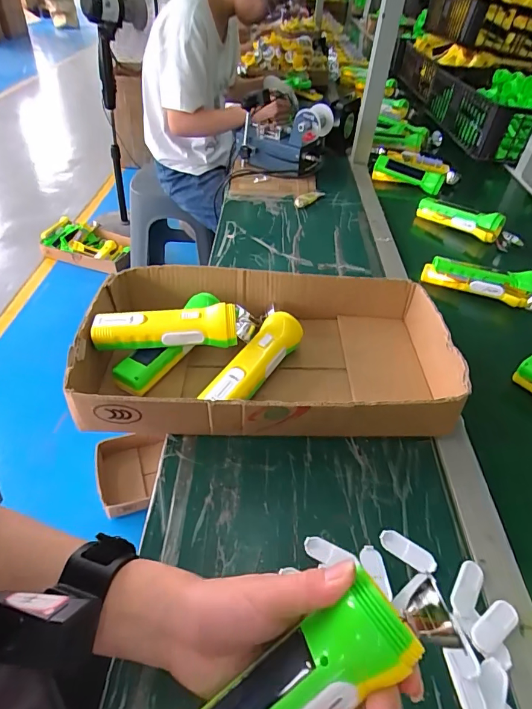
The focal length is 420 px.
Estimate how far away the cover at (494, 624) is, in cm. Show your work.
Edge pixels: (512, 606), (475, 647)
Real size ≈ 4.5 cm
Size in pixels = √((512 − 475)² + (647 − 606)²) = 55 px
Depth = focal length × real size / size in pixels = 420 × 4.5 / 55 = 34.4 cm
